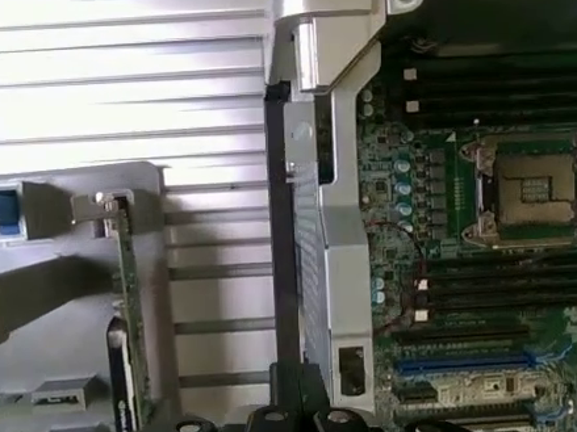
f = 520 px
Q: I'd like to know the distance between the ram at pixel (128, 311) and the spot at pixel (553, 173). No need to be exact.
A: Just about 0.29 meters.
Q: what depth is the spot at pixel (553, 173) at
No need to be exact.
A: The spot at pixel (553, 173) sits about 0.36 meters away.
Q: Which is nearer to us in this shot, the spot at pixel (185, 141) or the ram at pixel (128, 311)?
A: The ram at pixel (128, 311) is the nearer one.
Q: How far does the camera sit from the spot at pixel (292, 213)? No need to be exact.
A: Roughly 0.35 meters from the viewpoint.
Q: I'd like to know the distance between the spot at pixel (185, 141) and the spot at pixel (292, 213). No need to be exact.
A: Around 0.09 meters, point to point.
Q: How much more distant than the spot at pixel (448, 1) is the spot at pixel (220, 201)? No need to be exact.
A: The spot at pixel (220, 201) is 0.13 meters farther back.
